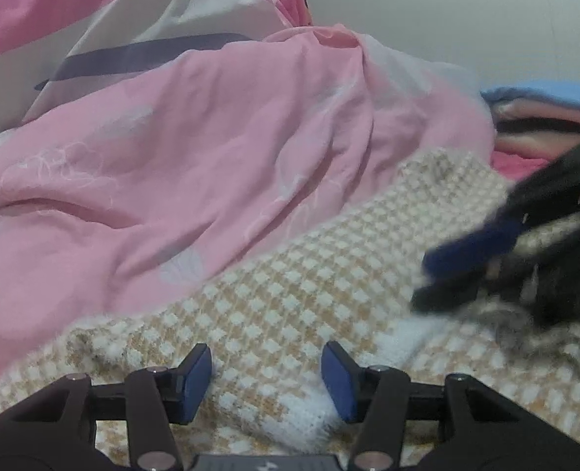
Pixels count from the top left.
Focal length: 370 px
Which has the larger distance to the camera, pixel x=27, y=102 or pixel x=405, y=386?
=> pixel x=27, y=102
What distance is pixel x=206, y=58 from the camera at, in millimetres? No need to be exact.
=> 325 mm
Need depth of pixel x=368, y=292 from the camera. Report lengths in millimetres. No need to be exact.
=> 179 mm
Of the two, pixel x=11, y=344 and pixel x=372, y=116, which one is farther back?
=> pixel x=372, y=116
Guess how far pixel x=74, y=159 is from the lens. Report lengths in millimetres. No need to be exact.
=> 269 mm
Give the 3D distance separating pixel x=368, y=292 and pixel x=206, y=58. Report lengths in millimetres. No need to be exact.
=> 276 mm
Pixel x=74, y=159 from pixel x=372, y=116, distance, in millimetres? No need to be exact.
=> 271 mm
